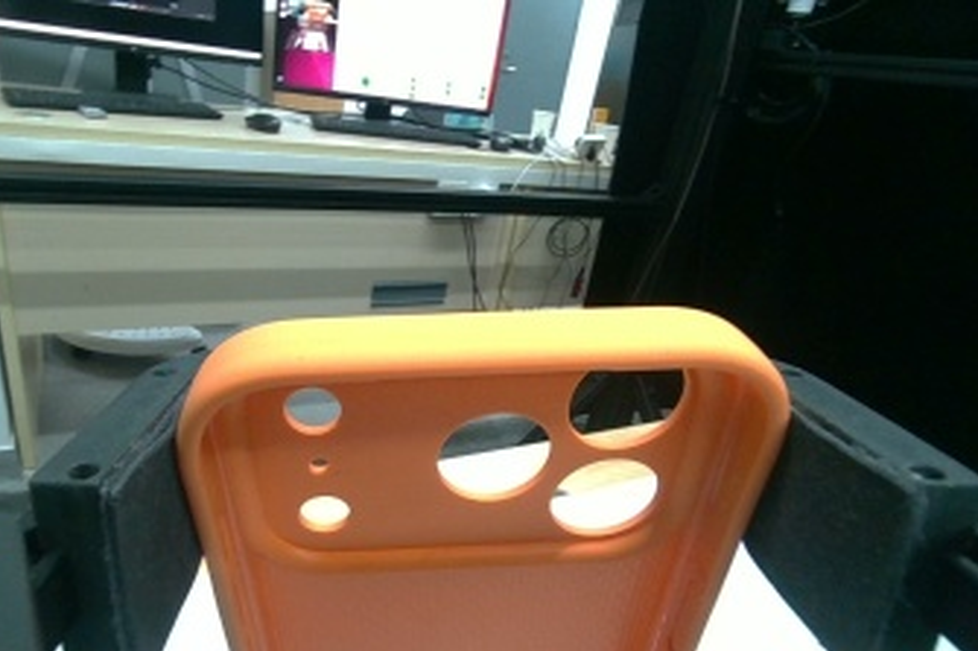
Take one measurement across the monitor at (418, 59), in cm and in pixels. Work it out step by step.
True size ≈ 62.6 cm
Endpoints: (275, 59), (497, 59)
Size in the image = 497 − 275 = 222 px
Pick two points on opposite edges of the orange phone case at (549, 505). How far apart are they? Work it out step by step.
True size ≈ 6.9 cm
Endpoints: (196, 518), (753, 499)
Size in the image = √((753 − 196)² + (518 − 499)²) = 557 px
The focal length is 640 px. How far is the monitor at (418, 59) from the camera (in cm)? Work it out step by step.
Depth = focal length × true size / size in the image = 640 × 62.6 / 222 = 180.5 cm
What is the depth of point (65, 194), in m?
0.92
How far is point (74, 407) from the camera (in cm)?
168.1
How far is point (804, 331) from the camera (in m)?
1.42
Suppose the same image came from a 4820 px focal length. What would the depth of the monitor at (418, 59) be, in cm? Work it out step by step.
Depth = focal length × true size / size in the image = 4820 × 62.6 / 222 = 1359.2 cm
